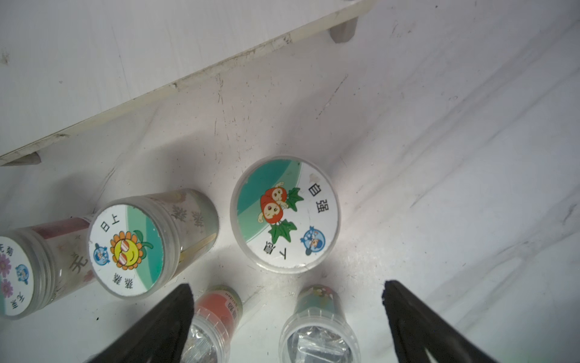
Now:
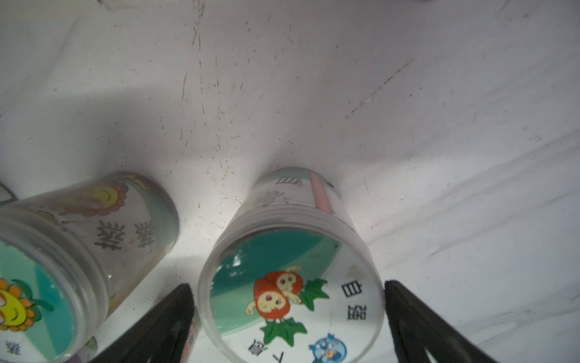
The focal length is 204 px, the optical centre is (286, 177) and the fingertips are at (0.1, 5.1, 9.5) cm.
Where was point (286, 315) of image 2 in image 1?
[282, 218]
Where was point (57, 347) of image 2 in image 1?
[152, 276]
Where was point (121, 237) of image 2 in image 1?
[185, 215]
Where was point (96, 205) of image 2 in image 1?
[171, 198]
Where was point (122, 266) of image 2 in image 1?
[186, 232]
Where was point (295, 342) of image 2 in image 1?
[291, 238]
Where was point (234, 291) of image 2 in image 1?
[249, 207]
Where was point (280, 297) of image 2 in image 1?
[275, 205]
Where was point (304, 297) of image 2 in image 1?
[289, 202]
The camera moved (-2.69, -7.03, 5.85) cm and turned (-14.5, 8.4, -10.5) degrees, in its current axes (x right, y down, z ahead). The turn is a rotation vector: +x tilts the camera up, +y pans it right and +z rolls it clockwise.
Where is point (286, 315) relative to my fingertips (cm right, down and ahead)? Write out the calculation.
Same point in image 1: (282, 218)
Lens distortion: small
With the camera's turn undone = (282, 218) rotated by (14.5, -8.4, 10.5) degrees = (249, 162)
Shift in y = 162 − 315 = -153 px
Pixels from centre = 162 − 177 = -15 px
Depth = (focal length × move down − pixels from centre × move ahead) / shift = (204 × (-7.03) − (-15) × 5.85) / (-153) = (-1434.12 − (-87.75)) / (-153) = -1346.37 / (-153) = 8.8 cm
Right of the camera ≈ 0.0 cm
Down from the camera ≈ 5.6 cm
From the fingertips = (right, down, depth) − fingertips = (0.0, 5.6, 8.8) − (0.1, 5.1, 9.5) = (-0.1, 0.5, -0.7) cm
Between the fingers? yes
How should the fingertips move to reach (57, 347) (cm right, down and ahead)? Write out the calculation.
Same point in image 1: (152, 276)
Lens distortion: small
With the camera's turn undone = (152, 276) rotated by (14.5, -8.4, 10.5) degrees = (105, 197)
Shift in y = 197 − 347 = -150 px
Pixels from centre = 197 − 177 = 20 px
Depth = (focal length × move down − pixels from centre × move ahead) / shift = (204 × (-7.03) − 20 × 5.85) / (-150) = (-1434.12 − 117) / (-150) = -1551.12 / (-150) = 10.3 cm
Right of the camera ≈ -11.6 cm
Down from the camera ≈ 8.1 cm
From the fingertips = (right, down, depth) − fingertips = (-11.6, 8.1, 10.3) − (0.1, 5.1, 9.5) = (-11.7, 3.0, 0.8) cm
Between the fingers? no
